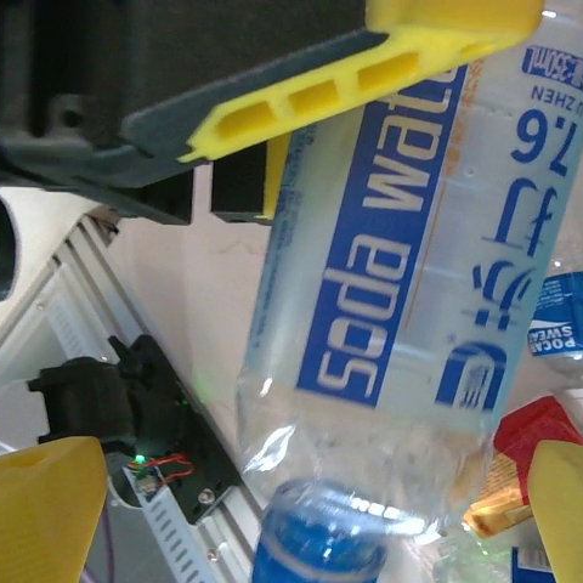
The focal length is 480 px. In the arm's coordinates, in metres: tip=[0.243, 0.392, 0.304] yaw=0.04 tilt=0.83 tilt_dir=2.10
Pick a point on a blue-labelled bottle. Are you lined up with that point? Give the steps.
Blue-labelled bottle: pixel (423, 203)
Where the gripper would land if it went straight down: (317, 462)
Offset right in the picture ≈ 0.026 m
Offset up in the picture ≈ 0.046 m
Picture right, in the arm's axes = (cos(yaw), sin(yaw)) = (cos(0.04), sin(0.04)) = (0.999, 0.040)
Picture up, in the arm's axes = (-sin(yaw), cos(yaw)) = (-0.040, 0.999)
Move = offset right × picture right + offset up × picture up = 0.026 × (0.999, 0.040) + 0.046 × (-0.040, 0.999) = (0.024, 0.047) m
Goal = tip + move = (0.243, 0.392) + (0.024, 0.047) = (0.267, 0.439) m
Distance to move = √(0.024² + 0.047²) = 0.053 m
Lined up (within 0.02 m)? 0.053 ≥ 0.02, so no
